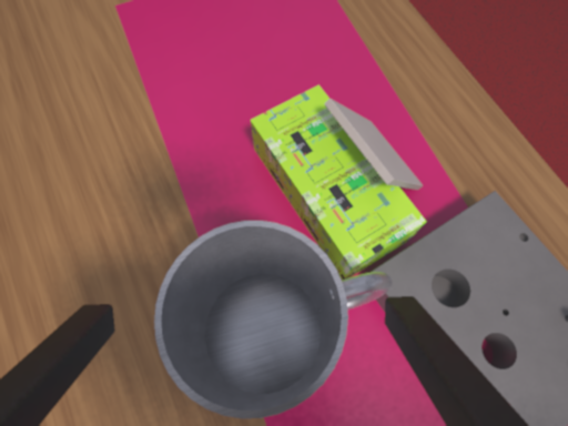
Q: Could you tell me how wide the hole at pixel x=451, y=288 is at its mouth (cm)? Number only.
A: 2.6
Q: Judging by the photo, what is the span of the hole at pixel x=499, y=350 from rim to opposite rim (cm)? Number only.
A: 2.2
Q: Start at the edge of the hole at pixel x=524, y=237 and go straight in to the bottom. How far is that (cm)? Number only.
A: 0.4
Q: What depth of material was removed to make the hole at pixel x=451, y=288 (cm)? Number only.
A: 2.3
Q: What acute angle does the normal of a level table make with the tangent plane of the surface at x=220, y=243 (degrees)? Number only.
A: 0
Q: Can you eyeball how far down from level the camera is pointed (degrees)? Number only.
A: 69
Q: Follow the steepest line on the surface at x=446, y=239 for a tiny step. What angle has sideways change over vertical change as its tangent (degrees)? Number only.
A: 90
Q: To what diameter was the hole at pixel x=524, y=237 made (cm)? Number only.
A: 0.6
